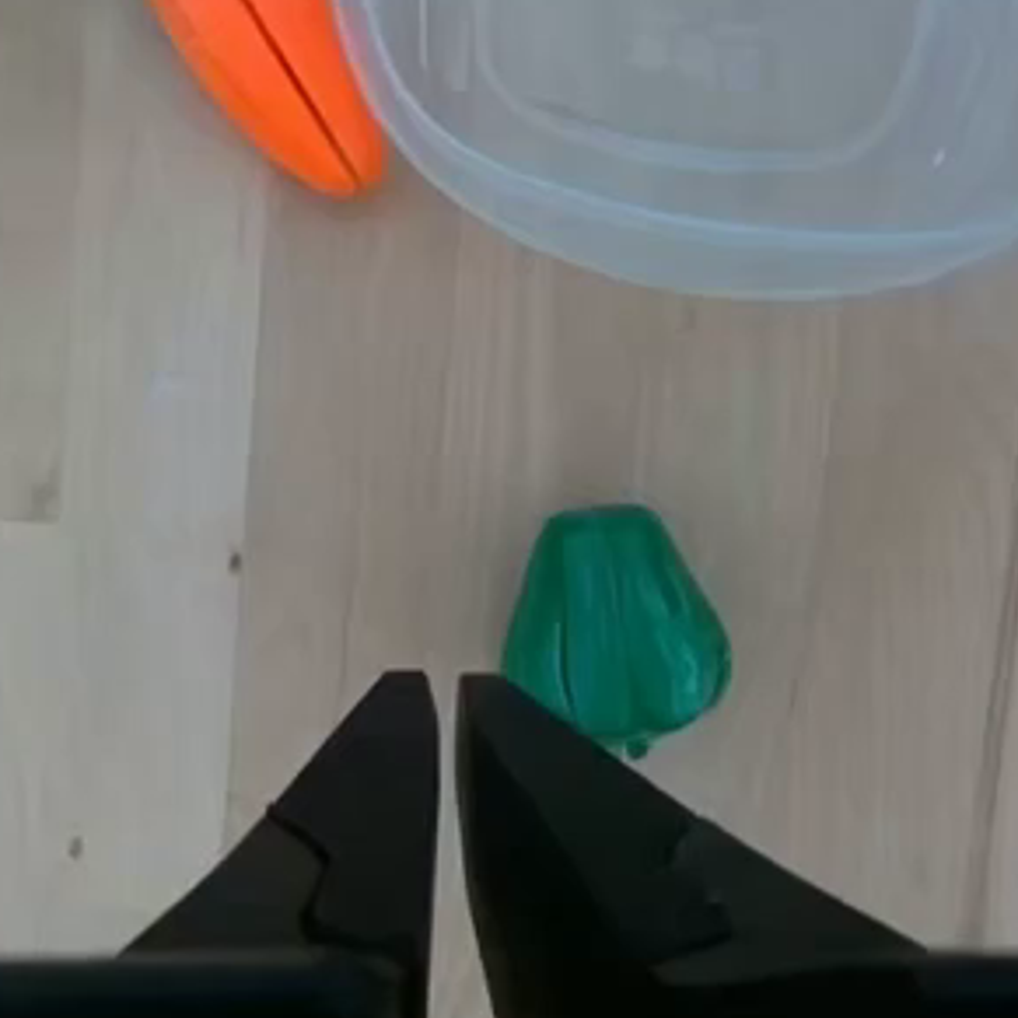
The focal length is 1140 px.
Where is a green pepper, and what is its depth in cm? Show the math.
Location: (613, 648)
Opposite edges: (543, 527), (662, 733)
Apparent size = sqrt((662 - 543)^2 + (733 - 527)^2) = 238 px
Real size: about 5.3 cm
Depth = focal length * real size / apparent size = 1140 * 5.3 / 238 = 25.4 cm
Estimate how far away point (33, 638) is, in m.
0.29
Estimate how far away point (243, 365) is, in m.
0.28
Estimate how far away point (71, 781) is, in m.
0.29
